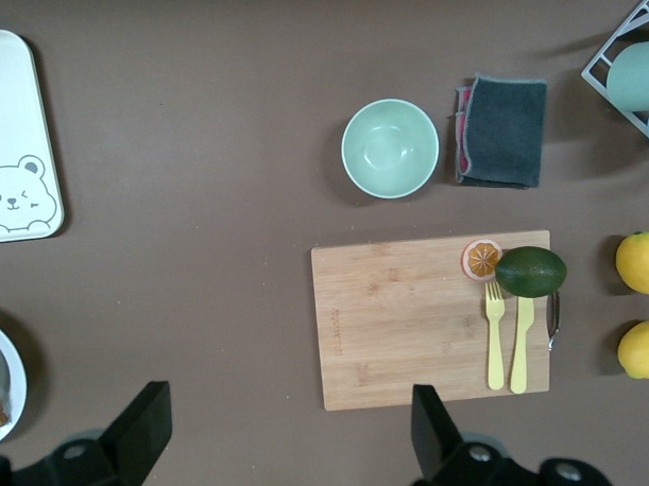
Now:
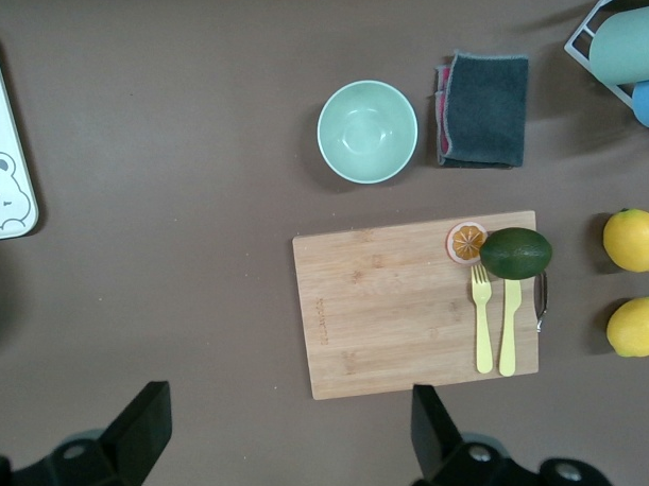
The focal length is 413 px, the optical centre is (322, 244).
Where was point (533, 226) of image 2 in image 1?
[547, 246]
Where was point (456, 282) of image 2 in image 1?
[470, 298]
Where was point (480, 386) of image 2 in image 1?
[491, 403]
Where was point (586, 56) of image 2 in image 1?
[603, 84]
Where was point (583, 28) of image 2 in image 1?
[600, 56]
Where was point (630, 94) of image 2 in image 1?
[645, 122]
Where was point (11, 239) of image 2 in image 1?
[35, 240]
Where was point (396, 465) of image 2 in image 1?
[404, 479]
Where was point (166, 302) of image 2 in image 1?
[183, 308]
